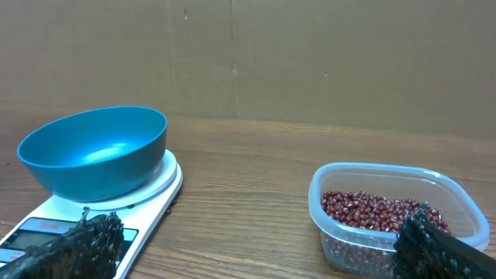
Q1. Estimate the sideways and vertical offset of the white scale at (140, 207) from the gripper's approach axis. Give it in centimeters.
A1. 15.0 cm to the left, 16.3 cm down.

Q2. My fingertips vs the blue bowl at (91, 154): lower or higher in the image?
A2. Lower.

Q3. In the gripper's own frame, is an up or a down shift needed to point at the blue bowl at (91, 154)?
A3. Down.

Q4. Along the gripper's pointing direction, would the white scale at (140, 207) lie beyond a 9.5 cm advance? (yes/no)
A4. Yes.

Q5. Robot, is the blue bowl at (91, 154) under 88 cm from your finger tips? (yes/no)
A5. Yes.

